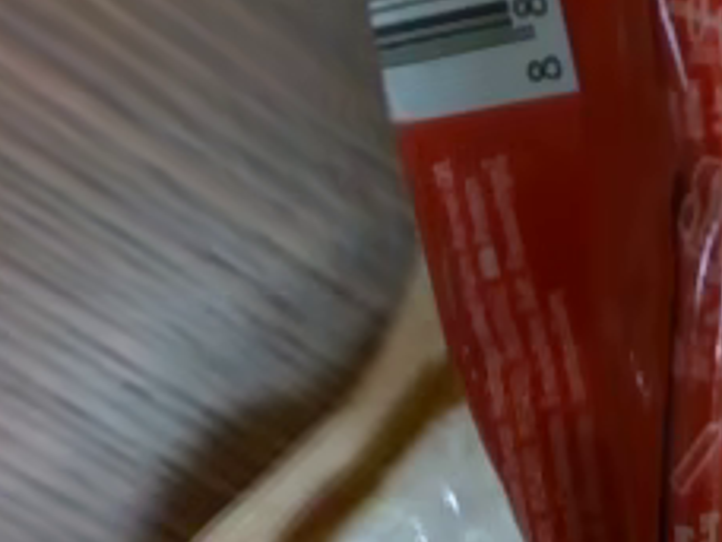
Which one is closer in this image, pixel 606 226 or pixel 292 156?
pixel 606 226

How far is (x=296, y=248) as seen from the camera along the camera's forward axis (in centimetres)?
11.3

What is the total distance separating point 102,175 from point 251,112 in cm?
1.7

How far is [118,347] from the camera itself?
0.122m

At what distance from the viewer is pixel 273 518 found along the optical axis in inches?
4.92

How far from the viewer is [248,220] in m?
0.113

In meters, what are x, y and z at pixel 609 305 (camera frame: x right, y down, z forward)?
(0.018, 0.002, 0.072)

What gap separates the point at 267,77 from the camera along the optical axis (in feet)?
0.350

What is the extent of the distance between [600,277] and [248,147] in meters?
0.049

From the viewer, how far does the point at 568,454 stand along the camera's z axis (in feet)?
0.242

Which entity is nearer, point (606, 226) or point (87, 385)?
point (606, 226)

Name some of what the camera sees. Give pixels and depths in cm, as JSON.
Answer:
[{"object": "red packet", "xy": [590, 163], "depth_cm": 7.1}]

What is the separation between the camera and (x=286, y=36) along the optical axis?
105 mm

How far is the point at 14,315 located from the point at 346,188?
0.130 ft

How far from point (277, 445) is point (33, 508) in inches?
1.20

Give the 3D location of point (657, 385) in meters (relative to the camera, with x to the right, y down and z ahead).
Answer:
(0.021, 0.008, 0.071)

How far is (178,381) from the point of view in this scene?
0.122 meters
